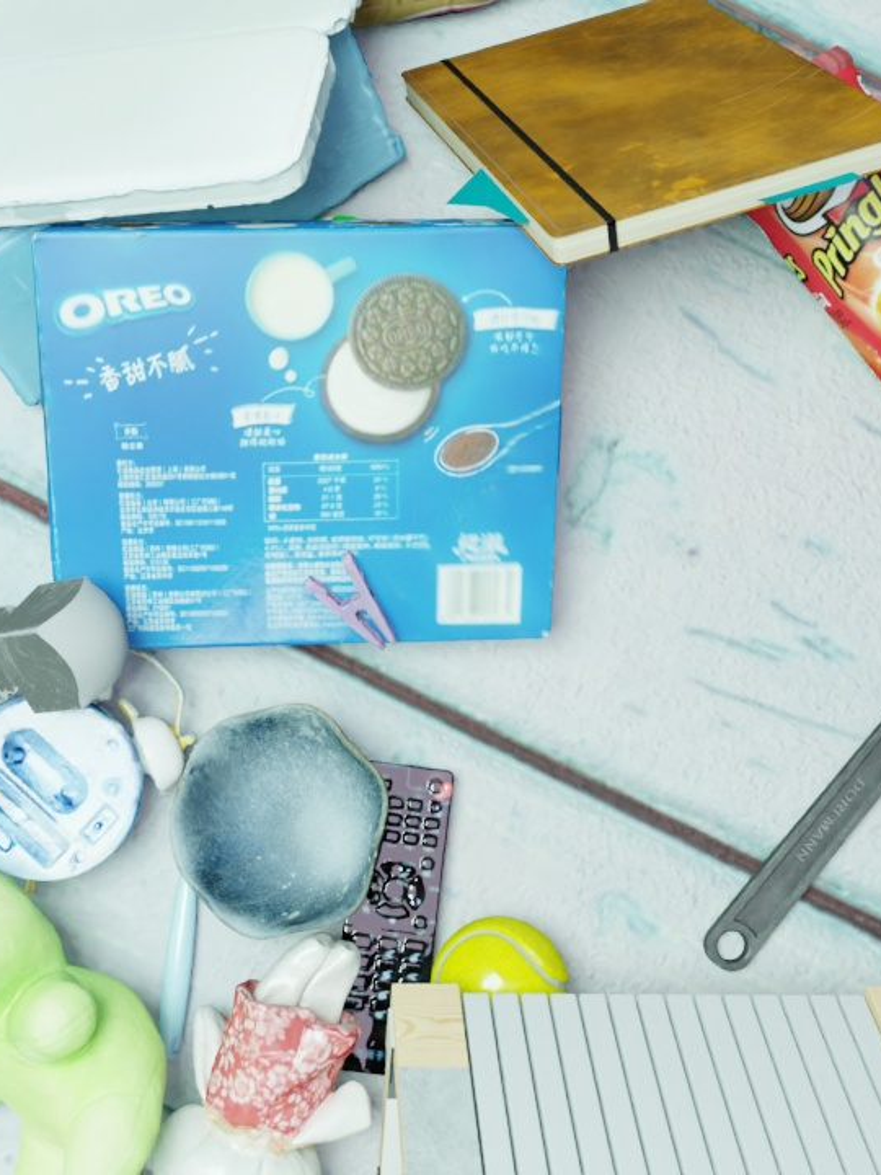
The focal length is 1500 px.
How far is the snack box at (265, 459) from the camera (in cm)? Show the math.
Edges: (45, 432), (562, 432)
Real span ~ 24.2 cm
Apparent span = 562 - 45 = 517 px
Distance = focal length * real span / apparent span = 1500 * 24.2 / 517 = 70.2 cm
